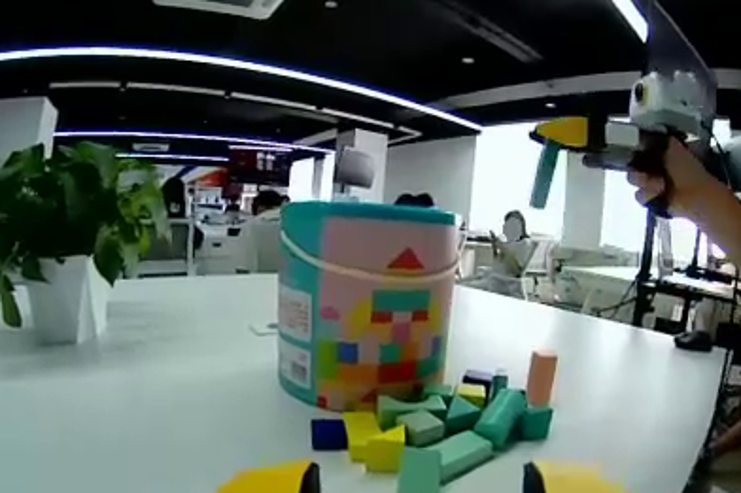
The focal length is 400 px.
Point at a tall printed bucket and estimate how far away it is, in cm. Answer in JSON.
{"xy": [367, 272], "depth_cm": 35.3}
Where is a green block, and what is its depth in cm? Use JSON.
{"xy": [426, 429], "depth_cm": 30.5}
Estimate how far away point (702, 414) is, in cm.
38.1
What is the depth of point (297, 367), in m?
0.388
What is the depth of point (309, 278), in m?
0.363
